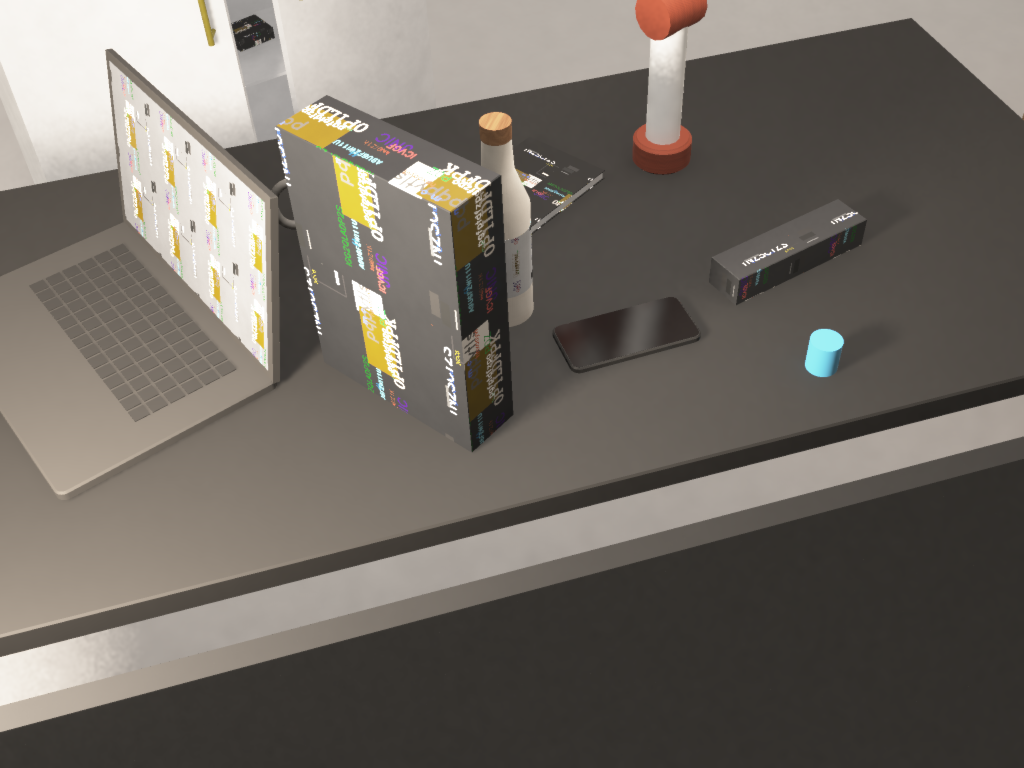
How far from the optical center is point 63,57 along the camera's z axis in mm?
2053

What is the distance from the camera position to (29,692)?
1.767 m

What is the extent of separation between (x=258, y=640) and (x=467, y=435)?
334 mm

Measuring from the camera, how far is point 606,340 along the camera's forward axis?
119.3cm

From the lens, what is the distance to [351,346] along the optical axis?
3.732ft

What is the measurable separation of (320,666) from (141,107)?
0.656 m

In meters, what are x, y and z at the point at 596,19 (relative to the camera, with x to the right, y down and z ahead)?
(0.225, -0.969, 3.123)

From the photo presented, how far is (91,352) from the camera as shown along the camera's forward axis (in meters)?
1.201

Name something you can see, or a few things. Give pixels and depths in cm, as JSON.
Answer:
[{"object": "cylinder", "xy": [824, 352], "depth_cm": 113.5}, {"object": "phone", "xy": [625, 334], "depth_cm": 119.9}]

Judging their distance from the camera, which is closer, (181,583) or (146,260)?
(181,583)

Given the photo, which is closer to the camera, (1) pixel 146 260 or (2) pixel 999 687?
(2) pixel 999 687

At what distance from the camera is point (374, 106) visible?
245.9cm

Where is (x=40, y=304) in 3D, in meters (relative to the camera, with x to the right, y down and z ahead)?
(-0.505, -0.085, 1.258)

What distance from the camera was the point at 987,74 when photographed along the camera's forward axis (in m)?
2.868

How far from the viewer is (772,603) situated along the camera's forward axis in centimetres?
94.5

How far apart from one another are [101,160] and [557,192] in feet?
3.922

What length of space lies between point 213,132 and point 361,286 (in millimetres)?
1239

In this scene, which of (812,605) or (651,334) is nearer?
(812,605)
